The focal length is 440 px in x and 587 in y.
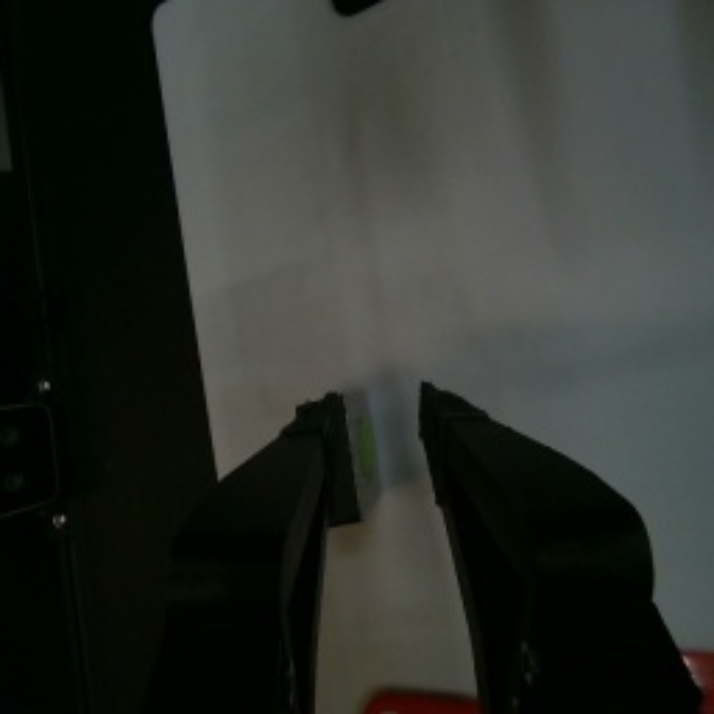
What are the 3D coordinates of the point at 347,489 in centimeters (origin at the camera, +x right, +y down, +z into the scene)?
(-0.5, 3.6, 16.0)

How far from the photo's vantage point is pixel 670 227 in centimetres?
16.6

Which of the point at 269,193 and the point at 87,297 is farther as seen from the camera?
the point at 87,297

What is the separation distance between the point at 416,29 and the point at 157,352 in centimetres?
17.1

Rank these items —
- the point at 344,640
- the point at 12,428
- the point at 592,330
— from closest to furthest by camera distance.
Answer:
the point at 592,330 < the point at 344,640 < the point at 12,428

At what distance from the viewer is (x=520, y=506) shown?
0.077 meters

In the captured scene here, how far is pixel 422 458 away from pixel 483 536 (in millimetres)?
77

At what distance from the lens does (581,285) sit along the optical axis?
0.570 feet

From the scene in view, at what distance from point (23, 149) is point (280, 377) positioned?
0.605 ft

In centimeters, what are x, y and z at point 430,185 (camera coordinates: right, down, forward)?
(3.1, -5.6, 18.9)

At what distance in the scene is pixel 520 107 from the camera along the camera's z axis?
0.592 ft

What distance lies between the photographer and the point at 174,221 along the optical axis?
220 millimetres

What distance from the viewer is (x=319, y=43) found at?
202 mm

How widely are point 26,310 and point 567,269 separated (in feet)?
0.913

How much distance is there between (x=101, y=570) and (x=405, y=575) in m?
0.165

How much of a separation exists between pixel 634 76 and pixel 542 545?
0.541ft

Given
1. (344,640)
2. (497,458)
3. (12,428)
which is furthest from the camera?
(12,428)

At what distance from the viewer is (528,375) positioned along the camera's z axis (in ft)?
0.586

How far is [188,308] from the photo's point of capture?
218 mm

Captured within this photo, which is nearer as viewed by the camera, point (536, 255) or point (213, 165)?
point (536, 255)

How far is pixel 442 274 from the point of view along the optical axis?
18.7cm

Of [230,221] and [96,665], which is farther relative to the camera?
[96,665]

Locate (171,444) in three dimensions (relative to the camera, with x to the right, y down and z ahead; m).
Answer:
(-0.096, 0.033, 0.221)
